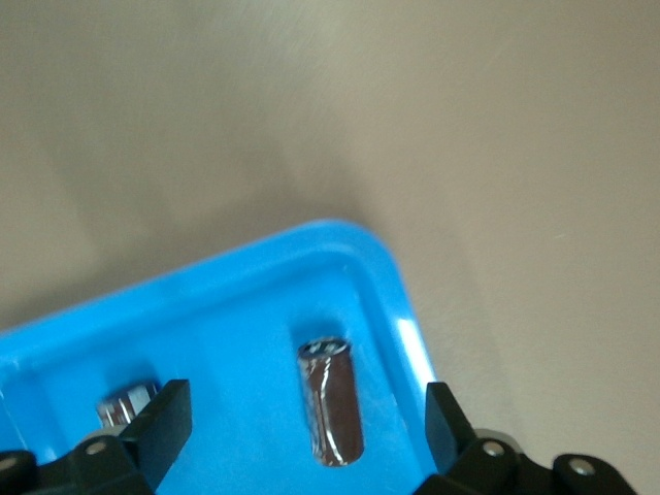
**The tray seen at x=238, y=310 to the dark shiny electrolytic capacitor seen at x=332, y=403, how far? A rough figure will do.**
3 inches

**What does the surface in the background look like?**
A plain, smooth beige surface.

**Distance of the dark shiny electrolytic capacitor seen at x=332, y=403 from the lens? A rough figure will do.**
8 inches

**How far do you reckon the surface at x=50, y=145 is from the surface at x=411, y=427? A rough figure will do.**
10 inches

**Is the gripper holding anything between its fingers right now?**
No, its black fingers are spread apart and nothing is clamped between them.

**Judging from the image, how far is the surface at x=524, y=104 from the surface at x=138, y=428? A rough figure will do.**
9 inches

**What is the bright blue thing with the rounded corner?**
It looks like a shallow plastic tray with raised edges.

